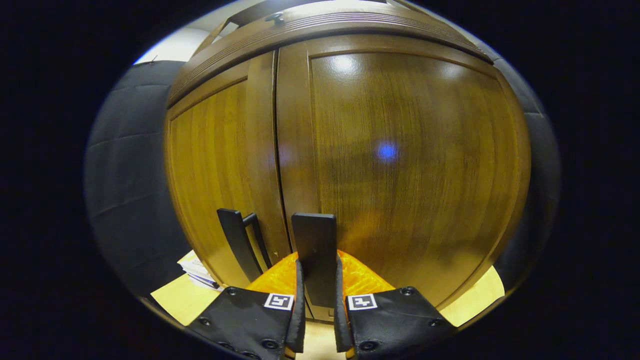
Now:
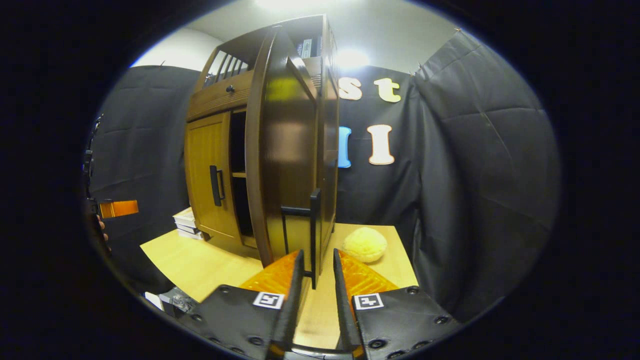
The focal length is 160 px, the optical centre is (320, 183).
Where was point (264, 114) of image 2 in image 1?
moved
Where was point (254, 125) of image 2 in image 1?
moved
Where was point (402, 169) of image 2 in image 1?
hidden
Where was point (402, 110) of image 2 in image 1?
hidden
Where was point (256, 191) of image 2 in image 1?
moved
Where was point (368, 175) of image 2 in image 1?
hidden
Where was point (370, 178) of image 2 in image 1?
hidden
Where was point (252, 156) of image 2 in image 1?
moved
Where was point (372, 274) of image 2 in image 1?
on the gripper
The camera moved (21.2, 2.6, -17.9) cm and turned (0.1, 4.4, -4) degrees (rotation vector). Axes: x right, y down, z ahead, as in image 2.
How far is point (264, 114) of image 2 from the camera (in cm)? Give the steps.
In image 1: it moved, so can't triangulate
Depth ~ 14.5 cm
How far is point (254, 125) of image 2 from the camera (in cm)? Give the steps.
In image 1: it moved, so can't triangulate
Depth ~ 14.0 cm
